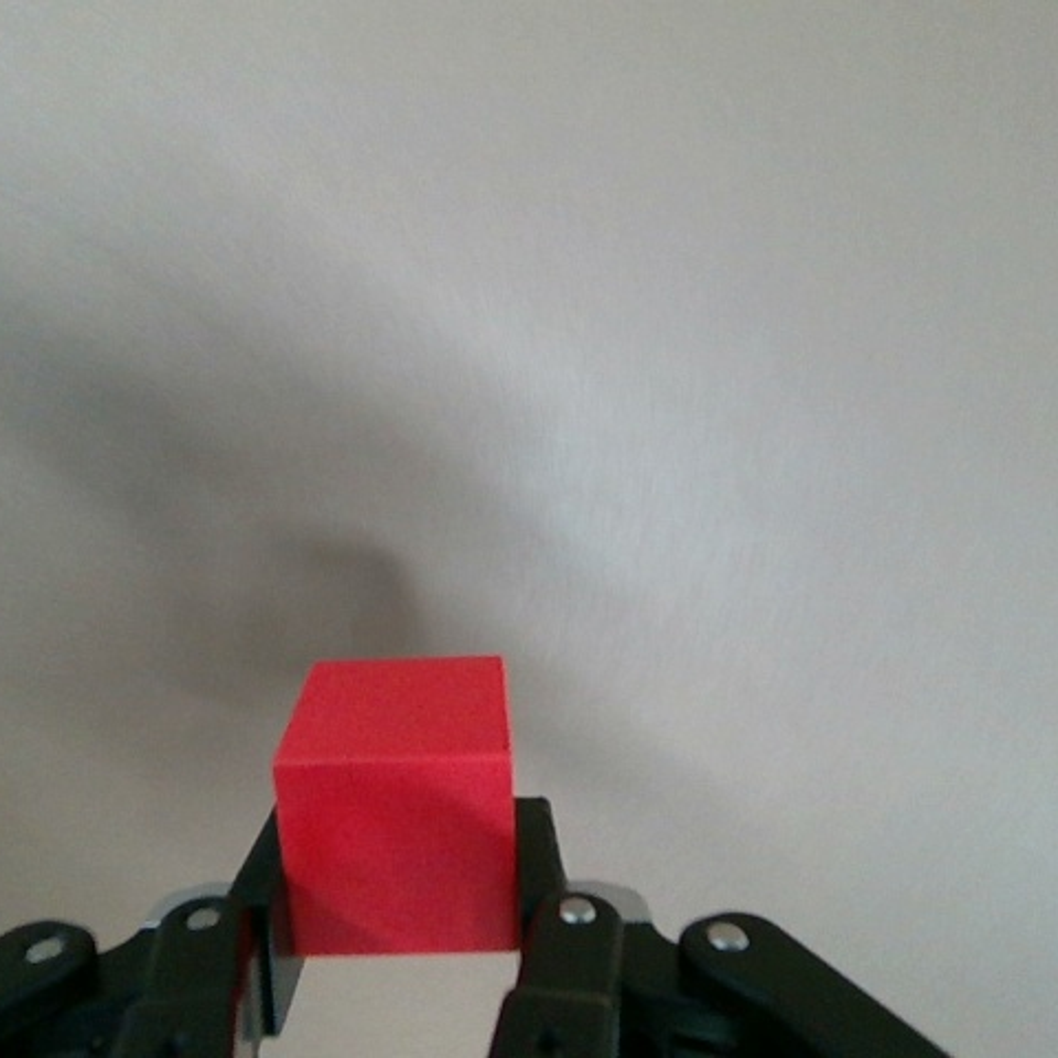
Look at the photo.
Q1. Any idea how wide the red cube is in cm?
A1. 3.6 centimetres

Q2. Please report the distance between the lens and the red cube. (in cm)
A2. 12.8 centimetres

